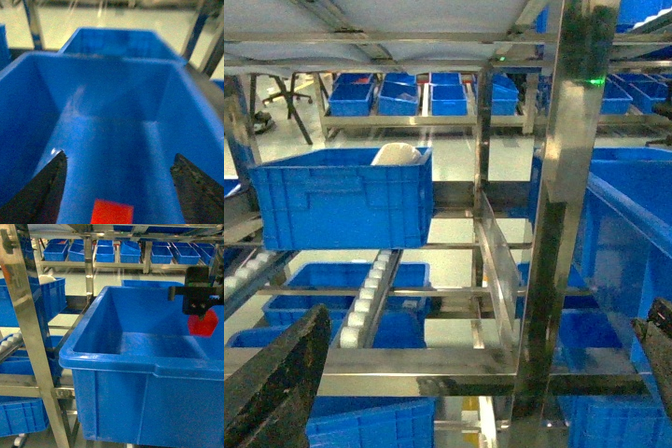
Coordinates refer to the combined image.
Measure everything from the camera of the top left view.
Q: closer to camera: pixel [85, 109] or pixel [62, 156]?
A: pixel [62, 156]
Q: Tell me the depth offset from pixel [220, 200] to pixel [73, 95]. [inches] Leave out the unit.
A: 16.1
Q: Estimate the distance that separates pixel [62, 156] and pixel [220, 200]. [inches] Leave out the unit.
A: 2.8
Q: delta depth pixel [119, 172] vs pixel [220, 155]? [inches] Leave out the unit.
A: 6.6
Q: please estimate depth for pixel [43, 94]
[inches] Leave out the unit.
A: 18.5
